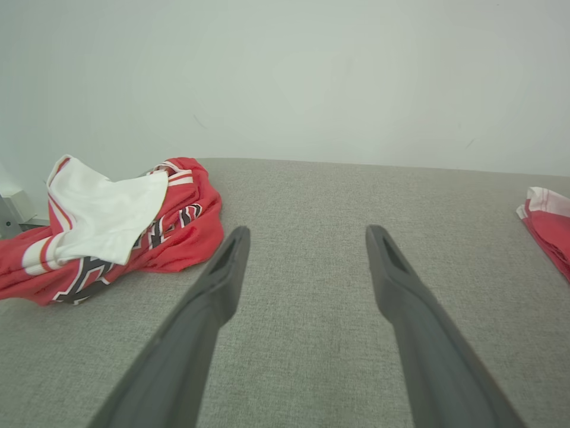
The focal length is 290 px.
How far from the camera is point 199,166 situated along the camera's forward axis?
1.291ft

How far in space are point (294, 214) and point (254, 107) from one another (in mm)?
387

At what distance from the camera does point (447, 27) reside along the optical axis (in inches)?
19.60

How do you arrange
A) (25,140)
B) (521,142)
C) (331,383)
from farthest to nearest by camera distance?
1. (25,140)
2. (521,142)
3. (331,383)

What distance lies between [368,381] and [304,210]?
190 millimetres

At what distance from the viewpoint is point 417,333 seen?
0.069 meters

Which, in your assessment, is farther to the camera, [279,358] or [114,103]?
[114,103]

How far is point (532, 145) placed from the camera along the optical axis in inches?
21.82

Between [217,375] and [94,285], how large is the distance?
131 millimetres

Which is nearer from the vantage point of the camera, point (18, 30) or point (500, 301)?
point (500, 301)

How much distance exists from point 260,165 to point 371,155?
28.5 centimetres

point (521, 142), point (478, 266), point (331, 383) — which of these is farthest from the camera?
point (521, 142)

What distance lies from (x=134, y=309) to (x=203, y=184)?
0.530ft

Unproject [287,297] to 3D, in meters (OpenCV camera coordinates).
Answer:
(0.003, 0.066, 0.225)

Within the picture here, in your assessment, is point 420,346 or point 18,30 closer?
point 420,346

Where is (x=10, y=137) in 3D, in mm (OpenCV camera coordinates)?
(-703, -197, 768)

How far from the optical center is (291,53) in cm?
56.5

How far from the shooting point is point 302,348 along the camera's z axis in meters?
0.191

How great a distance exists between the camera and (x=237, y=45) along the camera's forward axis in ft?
1.892

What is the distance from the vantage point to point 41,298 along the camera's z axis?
21.8 centimetres

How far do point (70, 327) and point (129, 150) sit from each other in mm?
595

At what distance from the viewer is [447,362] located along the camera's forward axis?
0.059 metres

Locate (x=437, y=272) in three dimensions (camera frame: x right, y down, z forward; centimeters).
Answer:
(13.1, 5.0, 23.3)
